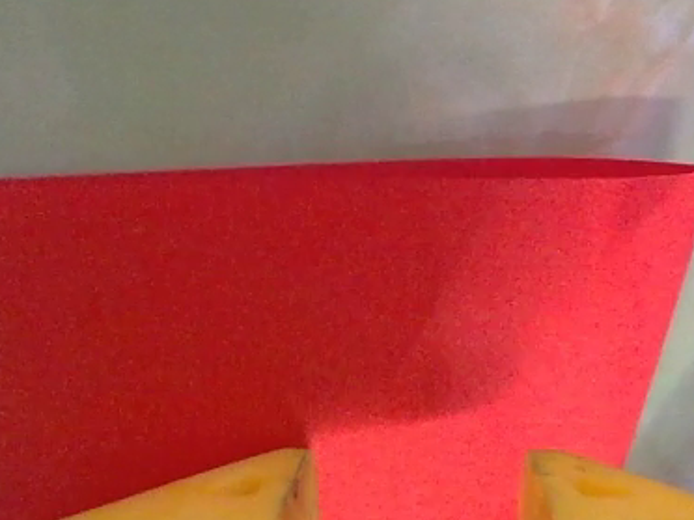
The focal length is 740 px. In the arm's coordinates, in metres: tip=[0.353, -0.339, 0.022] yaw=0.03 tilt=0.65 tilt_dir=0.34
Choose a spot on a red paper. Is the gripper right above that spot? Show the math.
Red paper: at (422, 321)
Going straight down, the gripper lands at: (393, 418)
Error right in the picture ≈ 0.003 m
Error up in the picture ≈ 0.014 m
Picture right, in the arm's axes = (cos(yaw), sin(yaw)) = (cos(0.03), sin(0.03)) = (1.000, 0.030)
Picture up, in the arm's axes = (-sin(yaw), cos(yaw)) = (-0.030, 1.000)
Move = error right · picture right + error up · picture up = 0.003 · (1.000, 0.030) + 0.014 · (-0.030, 1.000) = (0.003, 0.014) m
Goal = tip + move = (0.353, -0.339) + (0.003, 0.014) = (0.356, -0.325) m
Length of the move = √(0.003² + 0.014²) = 0.014 m
Lined up (within 0.02 m)? 0.014 < 0.02, so yes
